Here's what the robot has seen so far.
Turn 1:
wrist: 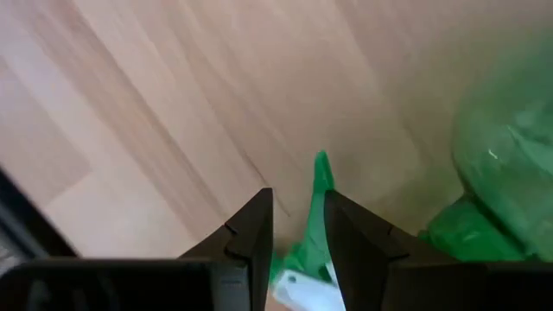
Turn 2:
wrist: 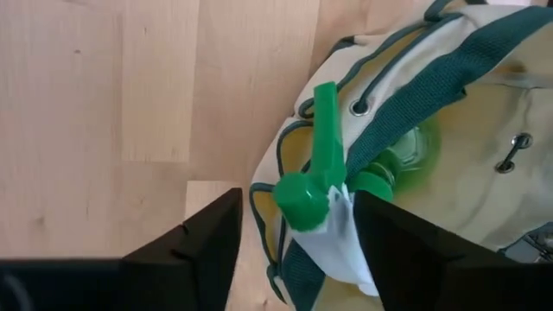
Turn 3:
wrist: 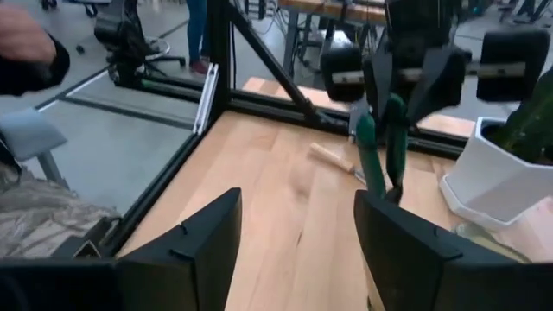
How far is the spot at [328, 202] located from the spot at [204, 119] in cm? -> 30.6
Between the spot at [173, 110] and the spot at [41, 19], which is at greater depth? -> spot at [41, 19]
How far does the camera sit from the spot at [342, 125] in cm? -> 61.8
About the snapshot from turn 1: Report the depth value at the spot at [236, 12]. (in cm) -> 11.5
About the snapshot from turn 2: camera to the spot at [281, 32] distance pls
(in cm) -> 21.8
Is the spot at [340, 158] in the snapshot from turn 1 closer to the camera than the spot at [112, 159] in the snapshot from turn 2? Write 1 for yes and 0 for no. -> 1
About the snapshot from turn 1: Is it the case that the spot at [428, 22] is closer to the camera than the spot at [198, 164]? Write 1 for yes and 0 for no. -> 1
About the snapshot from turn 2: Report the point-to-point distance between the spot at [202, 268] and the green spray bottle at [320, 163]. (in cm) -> 5.4
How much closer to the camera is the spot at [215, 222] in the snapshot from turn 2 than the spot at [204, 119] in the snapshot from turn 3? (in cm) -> 51.5
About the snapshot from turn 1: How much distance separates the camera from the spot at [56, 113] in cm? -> 13.5
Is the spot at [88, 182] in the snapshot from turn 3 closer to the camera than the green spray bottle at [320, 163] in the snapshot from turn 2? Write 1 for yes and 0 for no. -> 0
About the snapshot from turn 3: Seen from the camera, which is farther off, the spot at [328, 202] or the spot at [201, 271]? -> spot at [328, 202]
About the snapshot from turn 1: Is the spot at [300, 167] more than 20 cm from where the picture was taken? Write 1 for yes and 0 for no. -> 0
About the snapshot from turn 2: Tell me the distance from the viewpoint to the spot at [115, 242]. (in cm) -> 21.3
